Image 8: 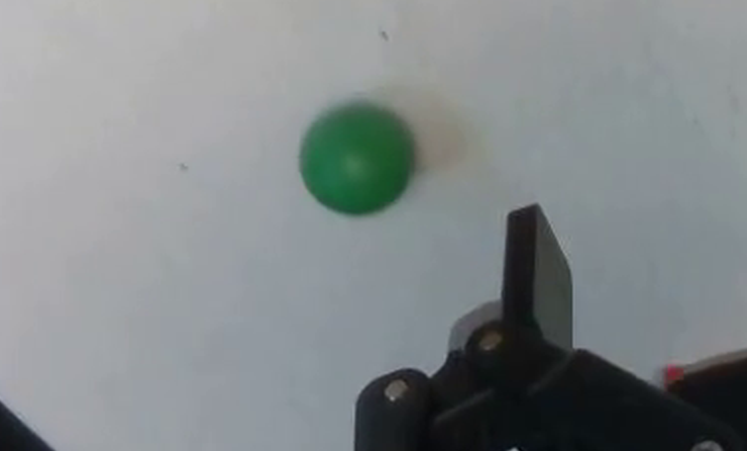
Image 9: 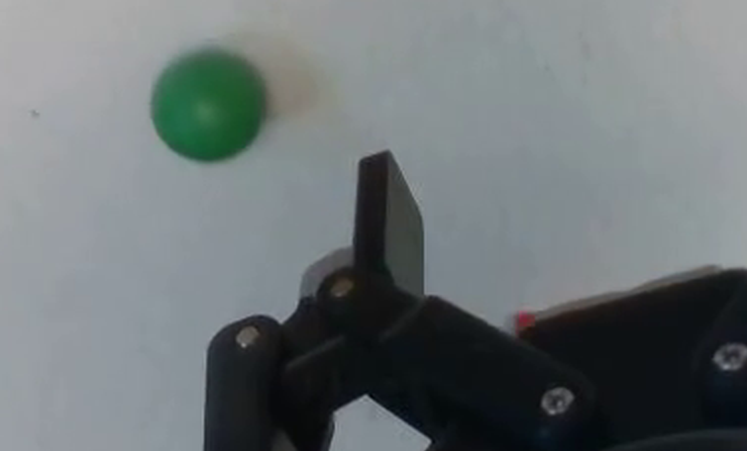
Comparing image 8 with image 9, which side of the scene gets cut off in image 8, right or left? right
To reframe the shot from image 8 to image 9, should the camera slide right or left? right
